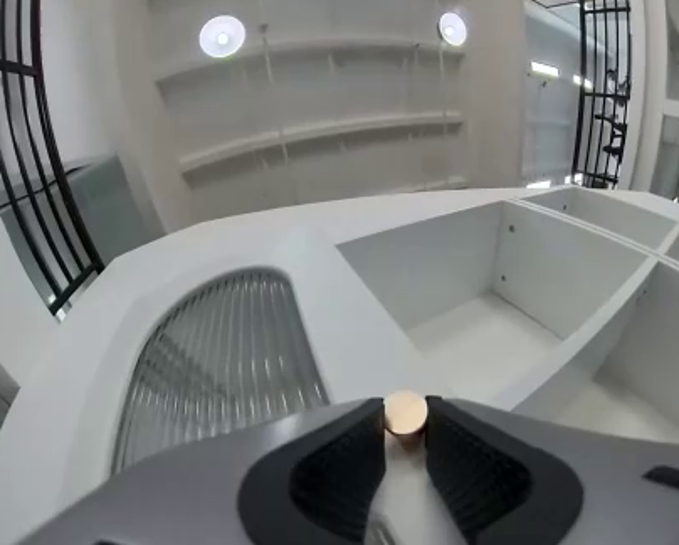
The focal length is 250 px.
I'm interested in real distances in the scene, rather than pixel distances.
the spot at (229, 222) / the spot at (269, 88) distance: 9.4 ft
the spot at (310, 211) camera depth: 4.8 ft
the spot at (310, 110) camera distance: 11.8 ft
